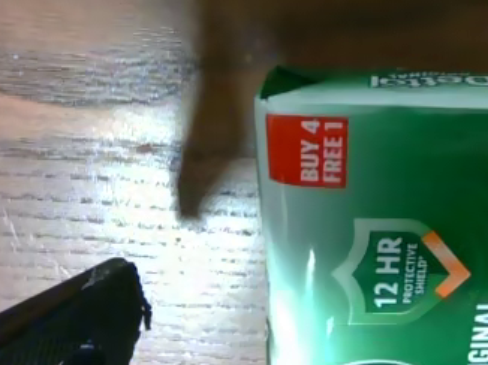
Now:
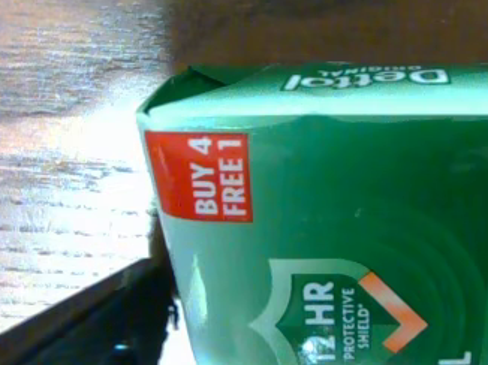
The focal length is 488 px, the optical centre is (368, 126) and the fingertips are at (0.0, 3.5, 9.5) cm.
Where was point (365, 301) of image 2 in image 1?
[425, 254]
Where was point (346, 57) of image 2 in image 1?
[399, 65]
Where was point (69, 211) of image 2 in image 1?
[148, 187]
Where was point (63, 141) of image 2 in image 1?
[152, 126]
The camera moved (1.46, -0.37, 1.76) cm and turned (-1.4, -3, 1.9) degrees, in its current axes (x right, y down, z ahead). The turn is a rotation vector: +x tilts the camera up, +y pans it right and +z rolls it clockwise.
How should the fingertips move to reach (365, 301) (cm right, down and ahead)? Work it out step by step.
In image 1: (425, 254)
Lens distortion: small
Corrected for the turn = (425, 254) rotated by (1.4, 3, -1.9) degrees = (455, 240)
Parallax in x = 455 - 365 = 90 px
Pixels from centre = 455 - 368 = 87 px
Depth = (focal length · move right - pixels from centre · move ahead) / parallax = (488 · 1.46 - 87 · 1.76) / 90 = (712.48 - 153.12) / 90 = 559.36 / 90 = 6.2 cm
Right of the camera = (x - centre x) · depth / focal length = (365 - 368) · 6.2 / 488 = 0.0 cm
Down from the camera = (y - centre y) · depth / focal length = (301 - 126) · 6.2 / 488 = 2.2 cm
From the fingertips = (right, down, depth) - fingertips = (0.0, 2.2, 6.2) - (0.0, 3.5, 9.5) = (0.0, -1.3, -3.3) cm
Between the fingers? no
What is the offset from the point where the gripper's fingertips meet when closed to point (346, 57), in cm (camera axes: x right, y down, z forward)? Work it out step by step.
In image 1: (399, 65)
Lens distortion: small
Corrected for the turn = (399, 65) rotated by (1.4, 3, -1.9) degrees = (423, 51)
Parallax in x = 423 - 346 = 77 px
Pixels from centre = 423 - 368 = 55 px
Depth = (focal length · move right - pixels from centre · move ahead) / parallax = (488 · 1.46 - 55 · 1.76) / 77 = (712.48 - 96.8) / 77 = 615.68 / 77 = 8.0 cm
Right of the camera = (x - centre x) · depth / focal length = (346 - 368) · 8.0 / 488 = -0.4 cm
Down from the camera = (y - centre y) · depth / focal length = (57 - 126) · 8.0 / 488 = -1.1 cm
From the fingertips = (right, down, depth) - fingertips = (-0.4, -1.1, 8.0) - (0.0, 3.5, 9.5) = (-0.4, -4.6, -1.5) cm
Between the fingers? no
